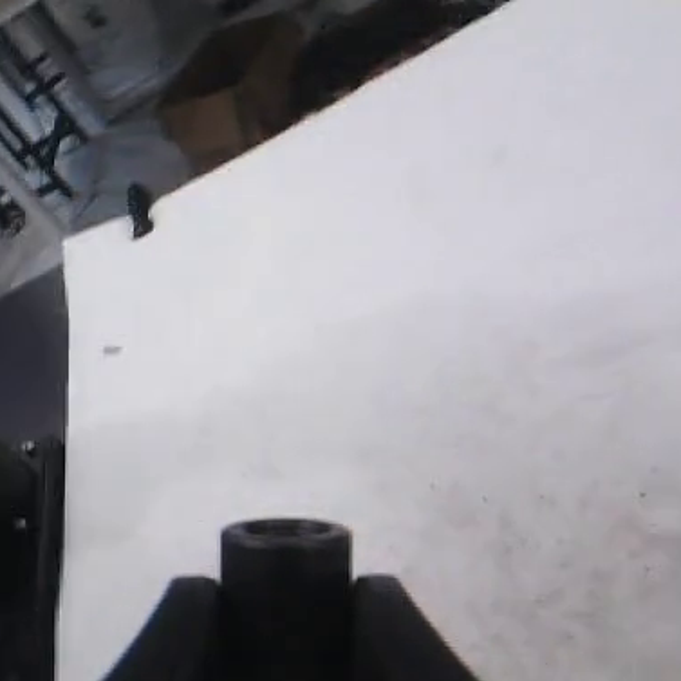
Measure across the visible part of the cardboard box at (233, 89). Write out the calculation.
Real size: about 35.7 cm
Edges: (166, 127), (297, 55)
Apparent size = sqrt((297 - 166)^2 + (127 - 55)^2) = 149 px
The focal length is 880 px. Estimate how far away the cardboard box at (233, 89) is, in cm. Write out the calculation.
Depth = focal length * real size / apparent size = 880 * 35.7 / 149 = 210.8 cm
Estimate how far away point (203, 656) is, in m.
0.094
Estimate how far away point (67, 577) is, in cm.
54.4
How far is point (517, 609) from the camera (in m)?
0.389
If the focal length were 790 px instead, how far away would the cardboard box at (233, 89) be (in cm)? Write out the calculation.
Depth = focal length * real size / apparent size = 790 * 35.7 / 149 = 189.3 cm
